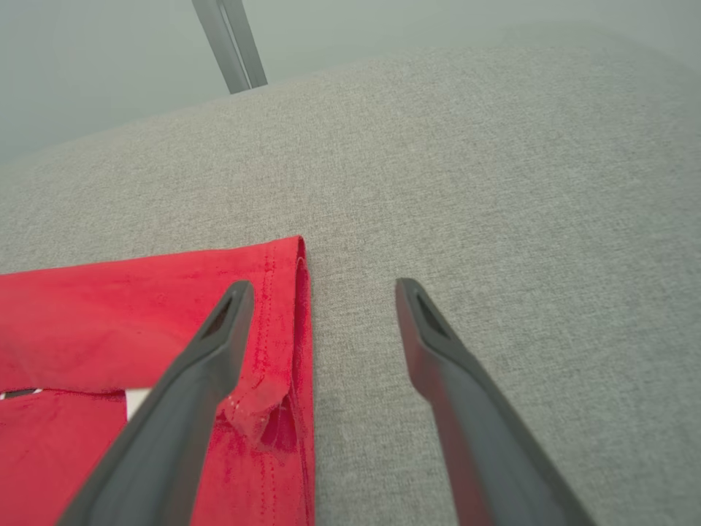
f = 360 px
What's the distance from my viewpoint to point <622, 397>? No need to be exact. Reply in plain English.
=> Around 143 millimeters.
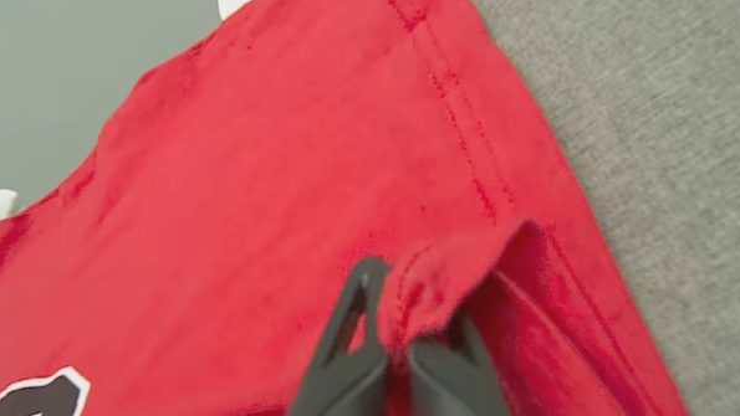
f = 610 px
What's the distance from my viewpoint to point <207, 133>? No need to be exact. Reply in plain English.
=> Around 208 millimeters.
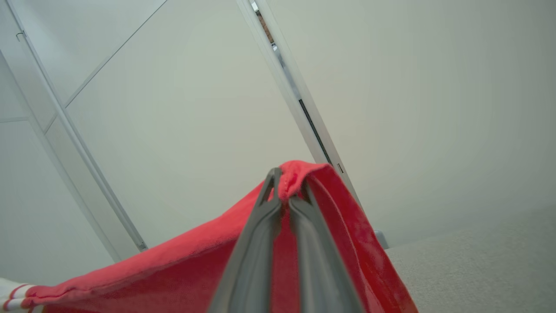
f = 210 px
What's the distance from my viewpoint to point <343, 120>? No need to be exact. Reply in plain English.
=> Around 651 millimeters.
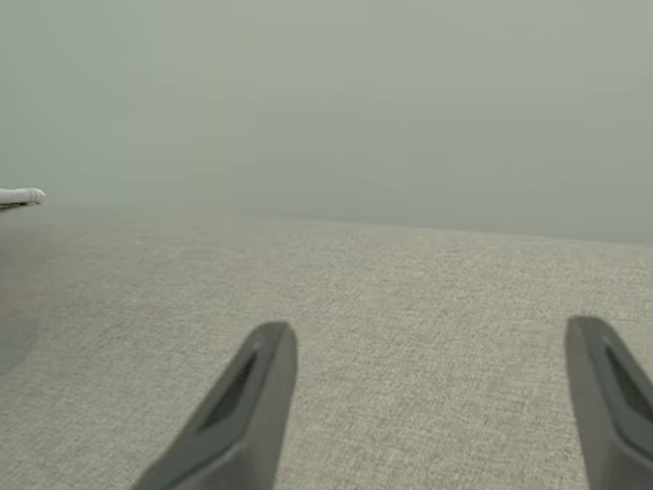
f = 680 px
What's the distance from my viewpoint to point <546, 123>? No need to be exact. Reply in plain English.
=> Around 622 millimeters.
